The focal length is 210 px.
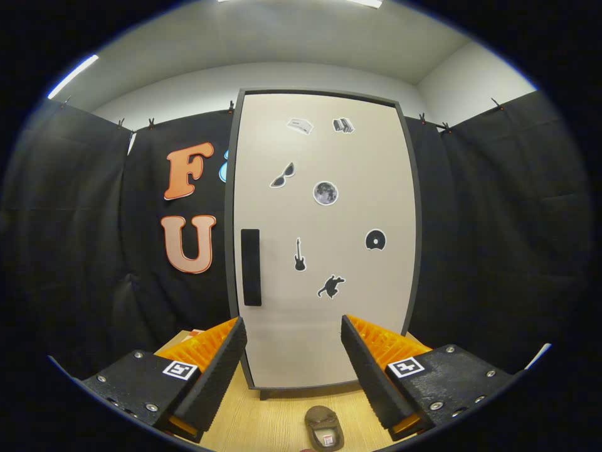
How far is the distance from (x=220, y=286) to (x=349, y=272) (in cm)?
68.4

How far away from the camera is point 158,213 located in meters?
0.808

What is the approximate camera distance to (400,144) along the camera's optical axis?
35.5cm

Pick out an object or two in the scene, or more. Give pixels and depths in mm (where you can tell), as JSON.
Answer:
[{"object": "worktop", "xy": [261, 421]}, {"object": "pale shoe cabinet", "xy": [325, 252], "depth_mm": 339}]

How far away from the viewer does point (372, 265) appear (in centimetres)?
34.5

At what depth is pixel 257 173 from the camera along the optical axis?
0.336 meters

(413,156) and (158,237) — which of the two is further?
(158,237)

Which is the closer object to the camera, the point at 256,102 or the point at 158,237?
the point at 256,102

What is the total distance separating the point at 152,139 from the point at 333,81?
120.2cm

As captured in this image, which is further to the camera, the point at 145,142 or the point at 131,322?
the point at 145,142

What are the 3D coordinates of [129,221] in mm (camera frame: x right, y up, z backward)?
(-853, 39, -765)

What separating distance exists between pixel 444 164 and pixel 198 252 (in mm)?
1369

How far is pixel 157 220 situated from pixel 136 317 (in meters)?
0.579

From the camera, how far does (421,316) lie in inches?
34.59

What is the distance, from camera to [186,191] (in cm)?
81.8

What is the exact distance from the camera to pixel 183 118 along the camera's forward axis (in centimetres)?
82.0

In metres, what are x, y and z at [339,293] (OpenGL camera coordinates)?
(0.069, -0.135, -0.340)

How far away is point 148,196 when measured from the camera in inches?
31.53
